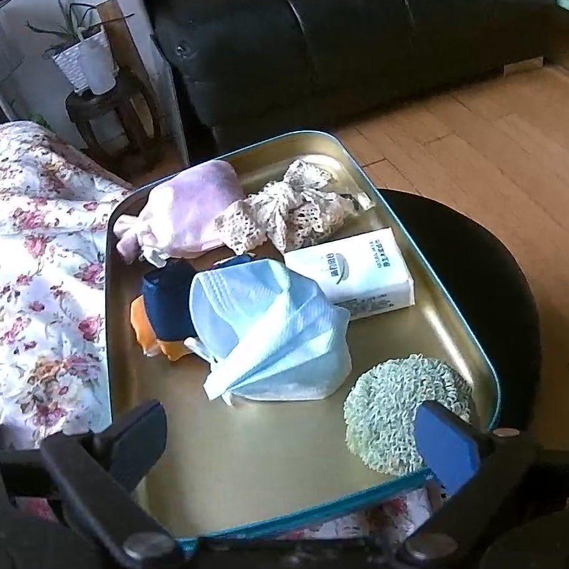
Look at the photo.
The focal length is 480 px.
From the camera's viewpoint, the farther of the pink pouch at <175, 221> and the white tissue pack is the pink pouch.
For the light blue face mask, the width is 7.6 centimetres.
